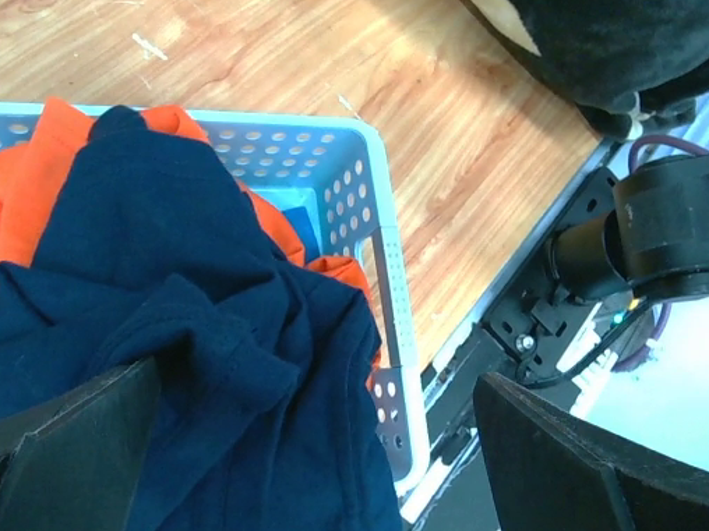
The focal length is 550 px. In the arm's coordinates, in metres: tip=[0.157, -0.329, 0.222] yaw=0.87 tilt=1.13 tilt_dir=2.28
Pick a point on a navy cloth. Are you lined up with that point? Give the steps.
Navy cloth: at (267, 496)
Spot straight below the gripper: (214, 410)
Offset right in the picture ≈ -0.002 m
Offset up in the picture ≈ -0.035 m
Picture right, in the arm's axes = (cos(yaw), sin(yaw)) = (cos(0.87), sin(0.87)) = (0.645, 0.764)
Picture up, in the arm's axes = (-sin(yaw), cos(yaw)) = (-0.764, 0.645)
Move = offset right * picture right + offset up * picture up = -0.002 * (0.645, 0.764) + (-0.035) * (-0.764, 0.645) = (0.025, -0.024) m
New position = tip + move = (0.157, -0.329) + (0.025, -0.024) = (0.182, -0.353) m
Length of the move = sqrt(0.025^2 + (-0.024)^2) = 0.035 m
Lined up (within 0.02 m)? 0.035 >= 0.02, so no
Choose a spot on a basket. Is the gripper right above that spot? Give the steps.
Basket: at (318, 165)
Spot straight below the gripper: (214, 410)
Offset right in the picture ≈ 0.052 m
Offset up in the picture ≈ 0.156 m
Picture right, in the arm's axes = (cos(yaw), sin(yaw)) = (cos(0.87), sin(0.87)) = (0.645, 0.764)
Picture up, in the arm's axes = (-sin(yaw), cos(yaw)) = (-0.764, 0.645)
Move = offset right * picture right + offset up * picture up = 0.052 * (0.645, 0.764) + 0.156 * (-0.764, 0.645) = (-0.086, 0.140) m
New position = tip + move = (0.157, -0.329) + (-0.086, 0.140) = (0.071, -0.189) m
Length of the move = sqrt((-0.086)^2 + 0.140^2) = 0.164 m
Lined up (within 0.02 m)? 0.164 >= 0.02, so no
